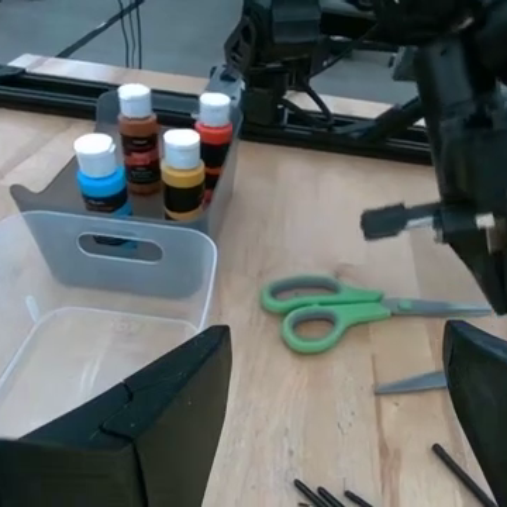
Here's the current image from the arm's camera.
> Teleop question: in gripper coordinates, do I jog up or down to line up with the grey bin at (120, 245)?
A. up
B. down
B
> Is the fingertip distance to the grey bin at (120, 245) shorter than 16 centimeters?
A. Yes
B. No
B
